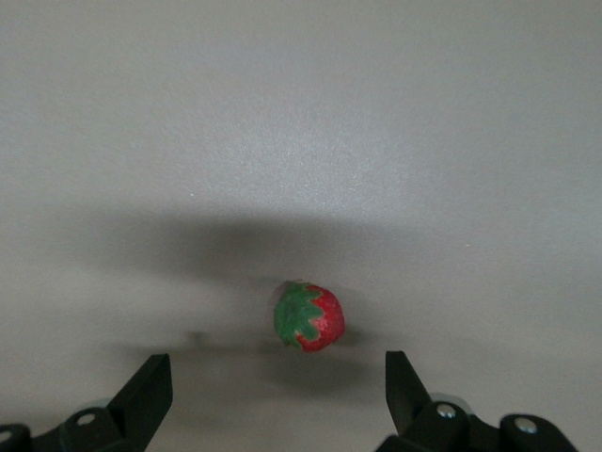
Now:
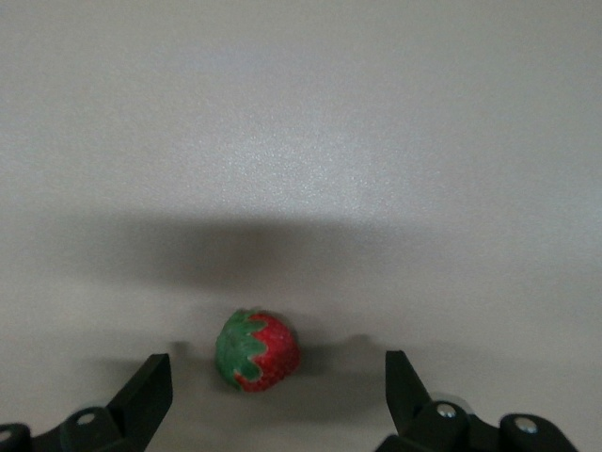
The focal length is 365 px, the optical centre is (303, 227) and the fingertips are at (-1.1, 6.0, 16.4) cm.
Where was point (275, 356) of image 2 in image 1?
[330, 321]
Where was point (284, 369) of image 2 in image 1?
[335, 333]
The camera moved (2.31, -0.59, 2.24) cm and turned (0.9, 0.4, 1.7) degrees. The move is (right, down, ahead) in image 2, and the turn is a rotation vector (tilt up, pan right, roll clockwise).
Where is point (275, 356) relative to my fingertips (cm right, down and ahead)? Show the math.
Match in image 1: (330, 321)
Lens distortion: small
Corrected for the turn = (330, 321) rotated by (-0.9, -0.4, -1.7) degrees = (330, 326)
Shift in x = 330 - 275 = 55 px
Pixels from centre = 330 - 303 = 27 px
Depth = (focal length × move right - pixels from centre × move ahead) / shift = (365 × 2.31 - 27 × 2.24) / 55 = (843.15 - 60.48) / 55 = 782.67 / 55 = 14.2 cm
Right of the camera = (x - centre x) × depth / focal length = (275 - 303) × 14.2 / 365 = -1.1 cm
Down from the camera = (y - centre y) × depth / focal length = (356 - 227) × 14.2 / 365 = 5.0 cm
Offset = (right, down, depth) - fingertips = (-1.1, 5.0, 14.2) - (-1.1, 6.0, 16.4) = (0.0, -1.0, -2.2) cm
Is that point where the fingertips would close? maybe
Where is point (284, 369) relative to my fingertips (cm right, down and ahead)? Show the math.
Match in image 1: (335, 333)
Lens distortion: small
Corrected for the turn = (335, 333) rotated by (-0.9, -0.4, -1.7) degrees = (336, 338)
Shift in x = 336 - 284 = 52 px
Pixels from centre = 336 - 303 = 33 px
Depth = (focal length × move right - pixels from centre × move ahead) / shift = (365 × 2.31 - 33 × 2.24) / 52 = (843.15 - 73.92) / 52 = 769.23 / 52 = 14.8 cm
Right of the camera = (x - centre x) × depth / focal length = (284 - 303) × 14.8 / 365 = -0.8 cm
Down from the camera = (y - centre y) × depth / focal length = (369 - 227) × 14.8 / 365 = 5.8 cm
Offset = (right, down, depth) - fingertips = (-0.8, 5.8, 14.8) - (-1.1, 6.0, 16.4) = (0.3, -0.2, -1.6) cm
Is that point where the fingertips would close? yes
